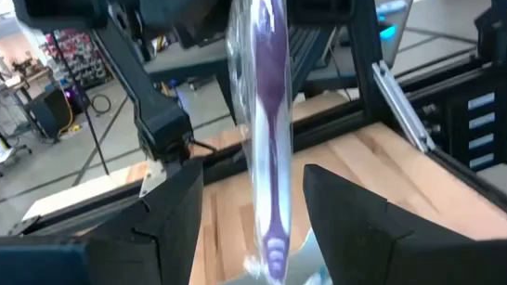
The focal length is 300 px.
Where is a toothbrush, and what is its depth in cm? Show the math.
Pixel: (272, 144)
Edges: (253, 119), (290, 118)
Span in the image = √((290 - 253)² + (119 - 118)²) = 37 px
Real span ≈ 1.4 cm
Distance = focal length × real span / span in the image = 300 × 1.4 / 37 = 11.4 cm
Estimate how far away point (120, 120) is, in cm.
381.7
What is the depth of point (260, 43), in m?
0.11
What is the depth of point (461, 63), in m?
0.55
